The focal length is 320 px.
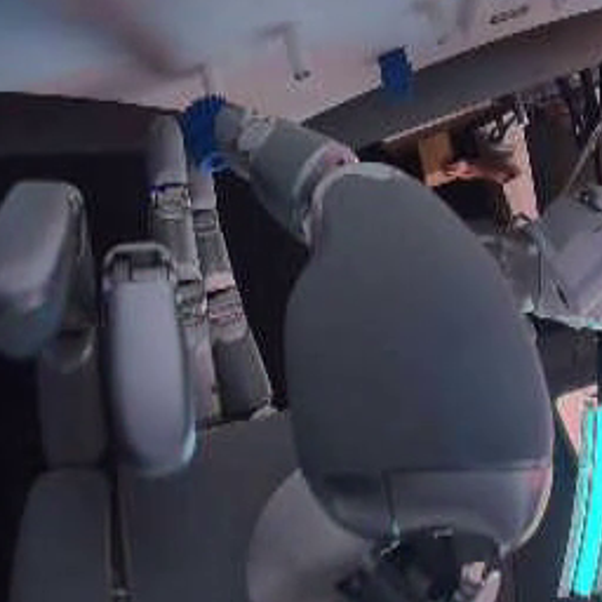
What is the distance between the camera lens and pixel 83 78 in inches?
3.68

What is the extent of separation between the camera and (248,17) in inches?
3.94

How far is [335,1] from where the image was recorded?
0.106 metres

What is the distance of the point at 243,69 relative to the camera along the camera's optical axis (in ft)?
0.465

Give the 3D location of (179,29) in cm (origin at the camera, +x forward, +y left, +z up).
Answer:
(9.1, 4.3, 7.7)

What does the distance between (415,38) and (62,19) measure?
0.188 meters

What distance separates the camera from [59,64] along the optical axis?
78 millimetres

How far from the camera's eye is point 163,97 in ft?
0.450

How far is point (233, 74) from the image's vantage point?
0.470ft

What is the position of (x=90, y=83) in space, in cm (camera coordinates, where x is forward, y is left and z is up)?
(9.8, 8.6, 6.8)

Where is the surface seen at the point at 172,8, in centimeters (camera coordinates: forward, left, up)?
(7.9, 4.1, 7.5)

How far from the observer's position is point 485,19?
149mm

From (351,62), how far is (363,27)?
45 mm

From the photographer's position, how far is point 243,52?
0.413ft

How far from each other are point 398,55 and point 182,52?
0.144 meters
